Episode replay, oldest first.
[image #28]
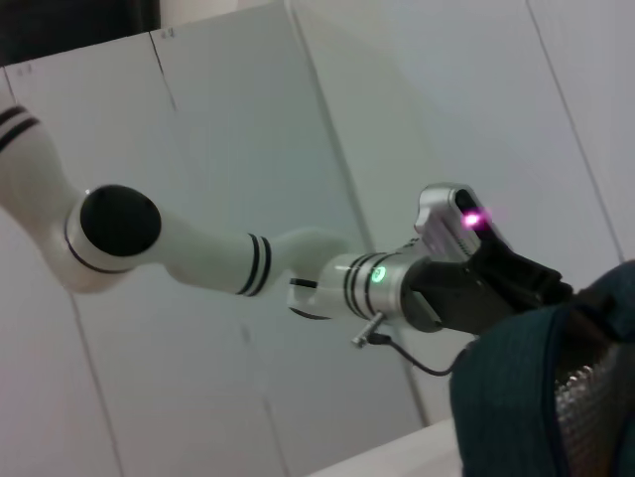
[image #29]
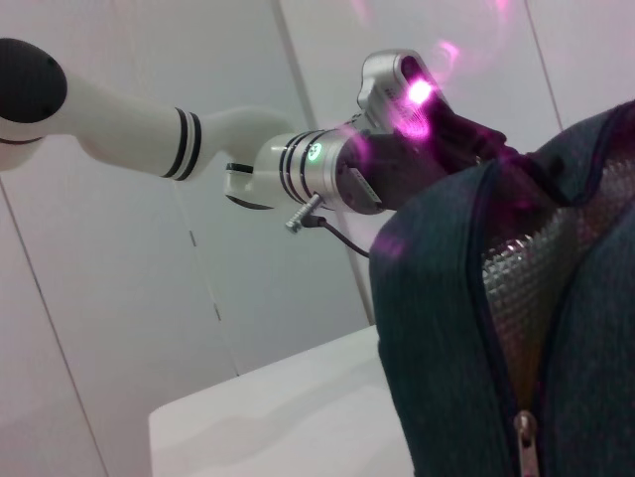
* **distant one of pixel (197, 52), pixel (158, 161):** pixel (197, 52)
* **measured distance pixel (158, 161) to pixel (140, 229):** 0.90 meters
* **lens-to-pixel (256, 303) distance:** 1.40 meters
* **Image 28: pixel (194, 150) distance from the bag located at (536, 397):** 1.29 meters
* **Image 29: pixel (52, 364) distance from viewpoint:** 1.35 meters
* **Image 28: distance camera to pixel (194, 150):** 1.42 meters
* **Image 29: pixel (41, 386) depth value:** 1.35 meters
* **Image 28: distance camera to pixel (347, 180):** 1.44 meters
